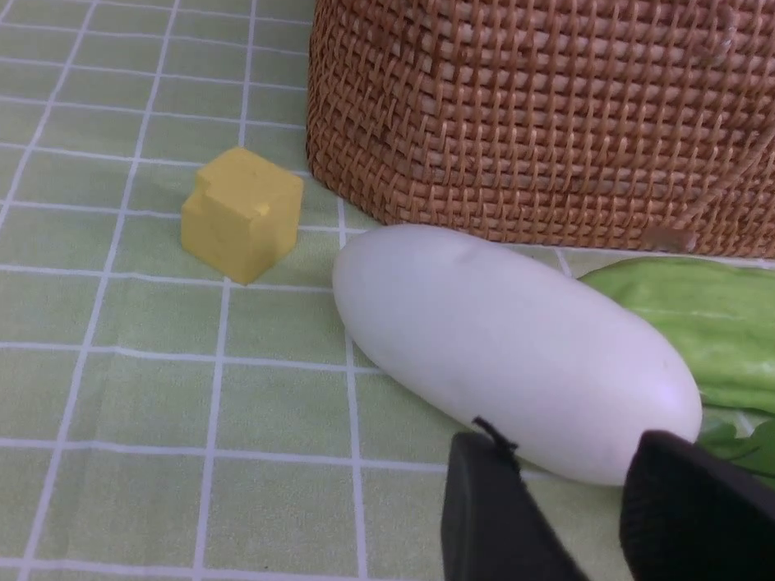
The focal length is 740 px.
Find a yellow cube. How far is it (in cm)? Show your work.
Pixel: (242, 205)
Opposite edges: (215, 268), (270, 162)
Size in pixels = √((270 - 215)² + (268 - 162)²) = 119 px
Real size ≈ 4.6 cm
Depth = focal length × real size / size in pixels = 740 × 4.6 / 119 = 28.6 cm
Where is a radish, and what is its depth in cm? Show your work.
Pixel: (494, 336)
Opposite edges: (477, 415), (559, 272)
Size in pixels = √((559 - 477)² + (415 - 272)²) = 165 px
Real size ≈ 5.1 cm
Depth = focal length × real size / size in pixels = 740 × 5.1 / 165 = 22.9 cm
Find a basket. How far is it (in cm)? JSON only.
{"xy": [571, 121], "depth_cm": 27.6}
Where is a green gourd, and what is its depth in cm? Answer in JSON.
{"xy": [721, 307], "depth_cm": 23.7}
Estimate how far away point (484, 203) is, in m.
0.302
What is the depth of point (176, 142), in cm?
35.4
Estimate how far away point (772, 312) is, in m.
0.236
